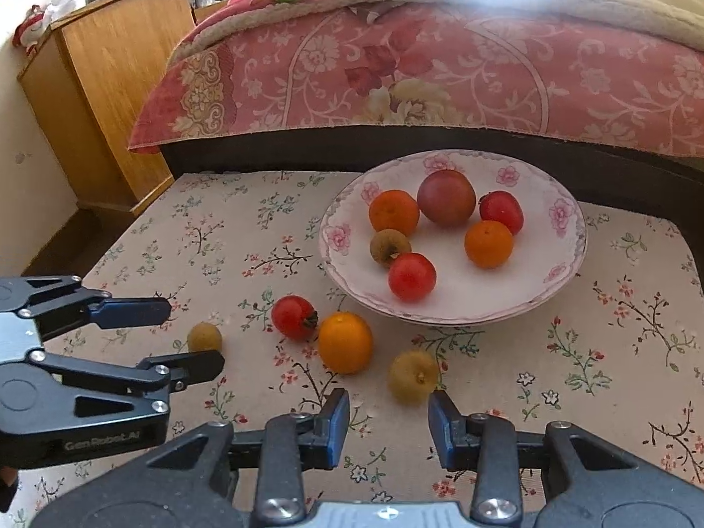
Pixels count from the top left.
The estimated distance from the red tomato at (295,316) to the pink floral quilt at (434,70) is 0.226 meters.
From the image, the width of the yellow-green fruit at (413,375) is estimated at 0.027 meters.
From the viewpoint of this photo, the red tomato at (295,316) is 0.223 meters away.
